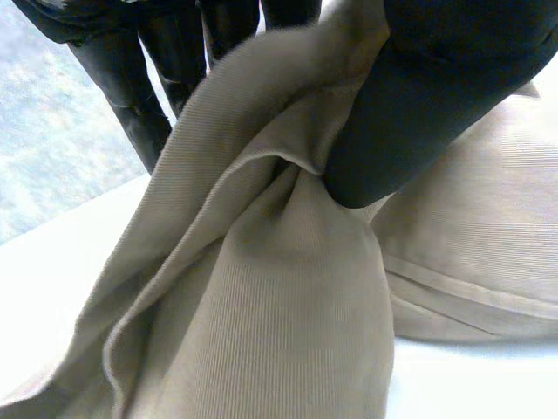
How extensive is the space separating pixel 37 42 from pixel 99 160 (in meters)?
0.195

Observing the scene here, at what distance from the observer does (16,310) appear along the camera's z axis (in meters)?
0.446

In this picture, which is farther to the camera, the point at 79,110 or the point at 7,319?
the point at 79,110

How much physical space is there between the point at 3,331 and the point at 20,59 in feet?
1.301

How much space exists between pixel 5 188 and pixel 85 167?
0.125 m

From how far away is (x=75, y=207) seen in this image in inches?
24.22

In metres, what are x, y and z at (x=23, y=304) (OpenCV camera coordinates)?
(-0.340, 0.122, 0.450)

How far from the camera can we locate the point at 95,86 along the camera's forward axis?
0.570 m

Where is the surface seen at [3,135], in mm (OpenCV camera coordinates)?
(-440, -122, 541)

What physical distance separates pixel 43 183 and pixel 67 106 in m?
0.139

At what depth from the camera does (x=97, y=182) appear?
24.33 inches

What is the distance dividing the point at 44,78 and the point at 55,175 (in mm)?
159

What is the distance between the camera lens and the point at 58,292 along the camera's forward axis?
1.476 feet

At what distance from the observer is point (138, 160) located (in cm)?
63.4

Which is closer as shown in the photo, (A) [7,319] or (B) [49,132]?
(A) [7,319]

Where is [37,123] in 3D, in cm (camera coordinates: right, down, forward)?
(-39.6, -14.5, 55.3)

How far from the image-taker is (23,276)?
492mm

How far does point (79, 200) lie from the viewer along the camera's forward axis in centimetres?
61.5

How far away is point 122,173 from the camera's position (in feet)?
2.070

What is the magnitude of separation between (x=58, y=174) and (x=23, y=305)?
0.788 feet
